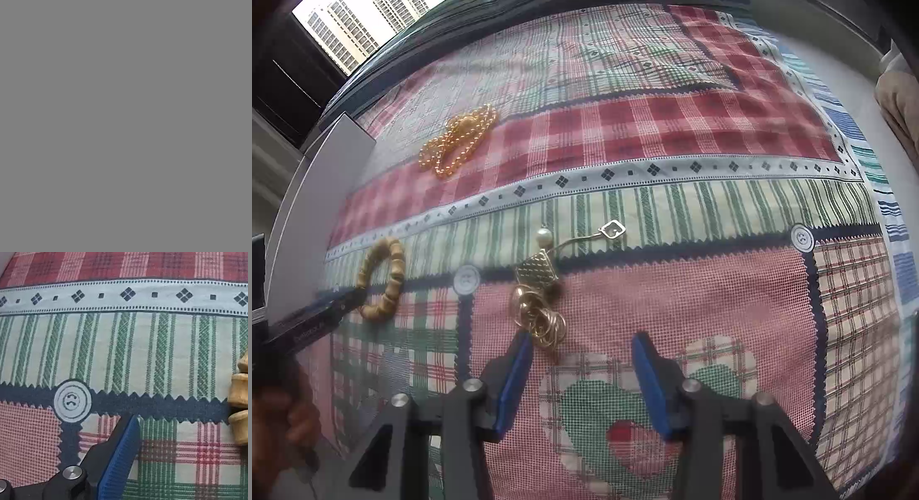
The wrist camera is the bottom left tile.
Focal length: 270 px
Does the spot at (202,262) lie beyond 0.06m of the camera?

Yes.

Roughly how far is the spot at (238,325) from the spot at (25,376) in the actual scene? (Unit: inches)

4.9in.

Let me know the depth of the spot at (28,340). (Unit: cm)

16.1cm.

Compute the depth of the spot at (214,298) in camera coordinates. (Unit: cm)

13.5cm.

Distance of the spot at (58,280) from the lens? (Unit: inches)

6.5in.

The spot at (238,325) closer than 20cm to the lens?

Yes.

